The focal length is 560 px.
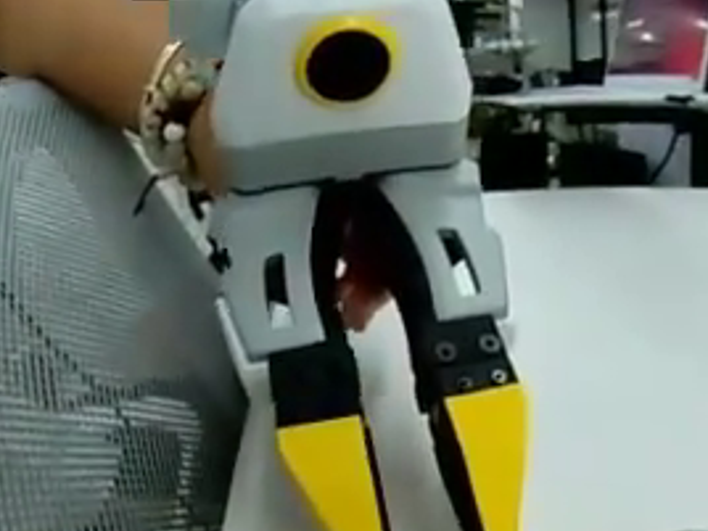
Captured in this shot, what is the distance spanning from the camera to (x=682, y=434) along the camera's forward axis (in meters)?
0.18

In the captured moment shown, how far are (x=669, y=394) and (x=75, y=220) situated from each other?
266 mm

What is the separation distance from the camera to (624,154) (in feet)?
7.55

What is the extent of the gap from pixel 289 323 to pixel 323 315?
10mm

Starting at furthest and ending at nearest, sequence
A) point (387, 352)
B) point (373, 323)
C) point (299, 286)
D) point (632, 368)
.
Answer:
point (373, 323) → point (387, 352) → point (632, 368) → point (299, 286)

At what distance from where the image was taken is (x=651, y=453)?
17.4 centimetres

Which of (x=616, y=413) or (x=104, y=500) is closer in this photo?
(x=104, y=500)

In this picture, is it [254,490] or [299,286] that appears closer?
[299,286]

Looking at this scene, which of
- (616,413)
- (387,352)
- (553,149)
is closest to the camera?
(616,413)

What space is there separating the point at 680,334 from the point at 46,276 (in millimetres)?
296

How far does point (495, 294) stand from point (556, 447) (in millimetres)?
77

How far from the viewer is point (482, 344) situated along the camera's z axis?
13.9 centimetres

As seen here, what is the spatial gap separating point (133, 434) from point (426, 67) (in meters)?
0.16

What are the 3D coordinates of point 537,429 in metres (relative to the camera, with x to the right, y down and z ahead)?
(0.070, 0.062, 0.198)

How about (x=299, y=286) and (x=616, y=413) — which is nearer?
(x=299, y=286)

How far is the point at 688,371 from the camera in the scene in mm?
221

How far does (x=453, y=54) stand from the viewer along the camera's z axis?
13.5 centimetres

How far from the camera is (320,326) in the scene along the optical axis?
14.6cm

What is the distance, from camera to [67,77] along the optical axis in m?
0.25

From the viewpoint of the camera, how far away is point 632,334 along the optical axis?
0.26m

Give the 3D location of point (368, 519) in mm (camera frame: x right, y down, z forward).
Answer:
(2, 57, 118)

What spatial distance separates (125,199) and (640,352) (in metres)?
0.26

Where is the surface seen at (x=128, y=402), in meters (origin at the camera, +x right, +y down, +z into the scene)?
(-0.090, 0.049, 0.202)
